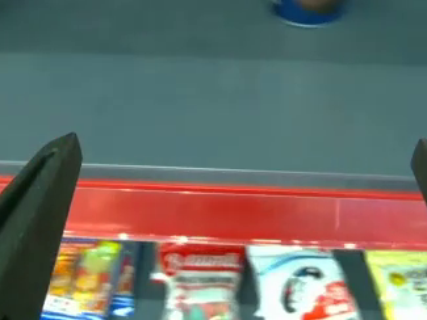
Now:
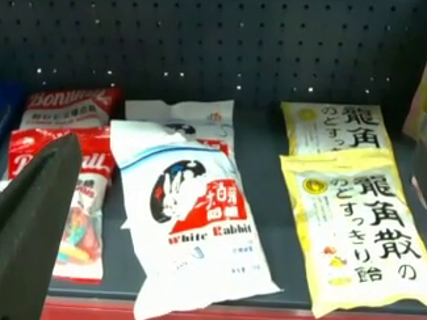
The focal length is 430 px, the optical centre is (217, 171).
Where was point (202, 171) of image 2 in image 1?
[321, 275]
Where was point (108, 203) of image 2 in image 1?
[241, 294]
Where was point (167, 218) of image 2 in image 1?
[294, 310]
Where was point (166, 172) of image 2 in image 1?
[292, 275]
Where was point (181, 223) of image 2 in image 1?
[308, 316]
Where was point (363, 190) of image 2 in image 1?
out of view
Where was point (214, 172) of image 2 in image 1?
[329, 276]
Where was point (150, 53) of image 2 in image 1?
hidden
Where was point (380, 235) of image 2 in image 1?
out of view
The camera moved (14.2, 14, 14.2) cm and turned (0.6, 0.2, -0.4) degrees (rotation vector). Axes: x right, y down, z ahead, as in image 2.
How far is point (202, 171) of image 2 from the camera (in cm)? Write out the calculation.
In image 1: (321, 275)
Lens distortion: small
Corrected for the turn = (321, 275) rotated by (-0.6, -0.2, 0.4) degrees = (319, 280)
Disparity in x = 319 − 202 = 117 px
Pixels from centre = 319 − 217 = 102 px
Depth = (focal length × move right − pixels from centre × move ahead) / disparity = (430 × 14.2 − 102 × 14.2) / 117 = (6106 − 1448.4) / 117 = 4657.6 / 117 = 39.8 cm
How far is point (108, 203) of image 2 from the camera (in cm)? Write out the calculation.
In image 1: (241, 294)
Lens distortion: small
Corrected for the turn = (241, 294) rotated by (-0.6, -0.2, 0.4) degrees = (239, 299)
Disparity in x = 239 − 108 = 131 px
Pixels from centre = 239 − 217 = 22 px
Depth = (focal length × move right − pixels from centre × move ahead) / disparity = (430 × 14.2 − 22 × 14.2) / 131 = (6106 − 312.4) / 131 = 5793.6 / 131 = 44.2 cm
